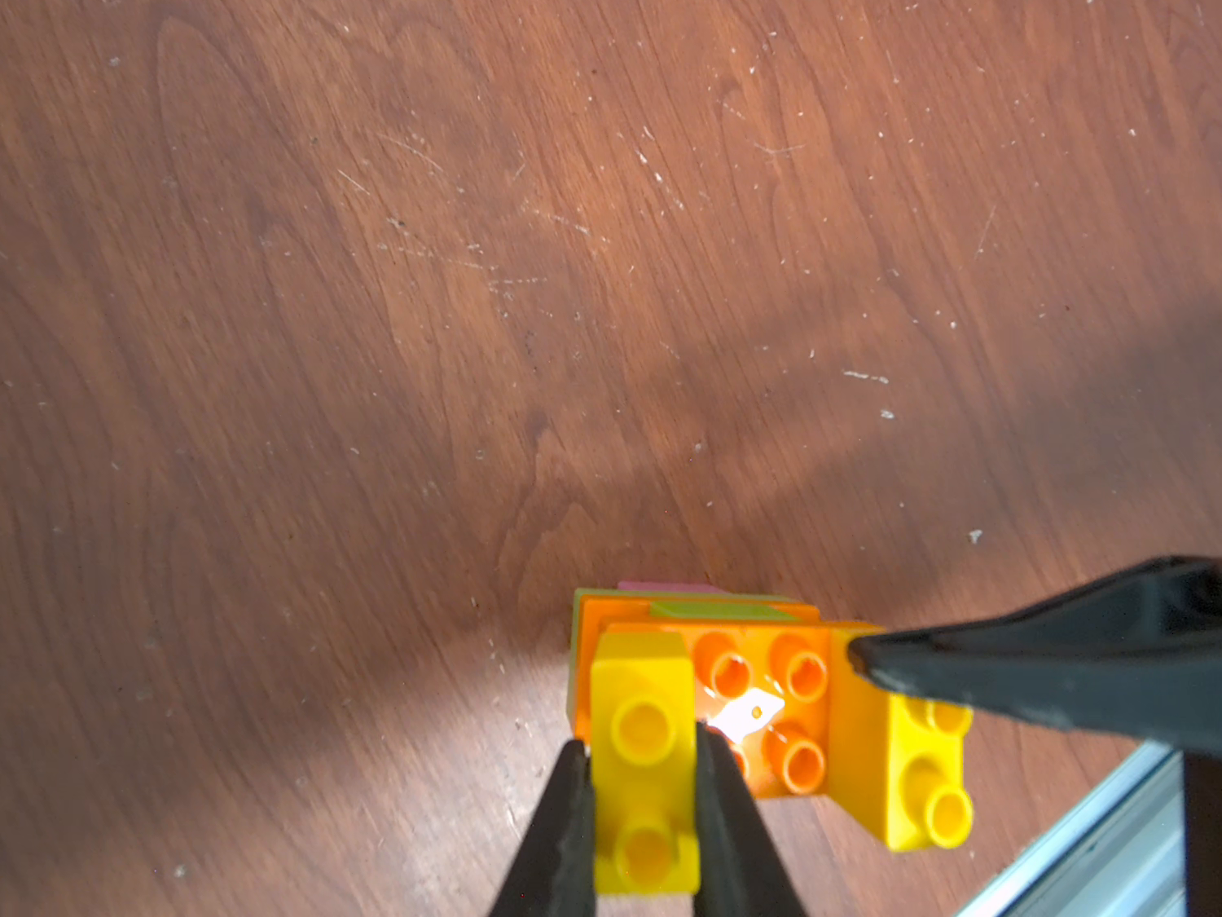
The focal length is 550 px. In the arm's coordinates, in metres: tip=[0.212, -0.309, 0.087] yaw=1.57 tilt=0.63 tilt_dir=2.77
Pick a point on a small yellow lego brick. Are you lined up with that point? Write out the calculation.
Small yellow lego brick: pixel (639, 674)
Where the gripper would land if lowered straight down: (646, 753)
Offset right in the image: about -0.006 m
Offset up in the image: about 0.018 m
Image right, in the arm's axes = (cos(yaw), sin(yaw)) = (cos(1.57), sin(1.57)) = (0.001, 1.000)
Image up, in the arm's axes = (-sin(yaw), cos(yaw)) = (-1.000, 0.001)
Move = offset right * image right + offset up * image up = -0.006 * (0.001, 1.000) + 0.018 * (-1.000, 0.001) = (-0.018, -0.006) m
Target = tip + move = (0.212, -0.309) + (-0.018, -0.006) = (0.194, -0.315) m
Length of the move = sqrt((-0.018)^2 + (-0.006)^2) = 0.019 m
Lined up (within 0.02 m)? 0.019 < 0.02, so yes
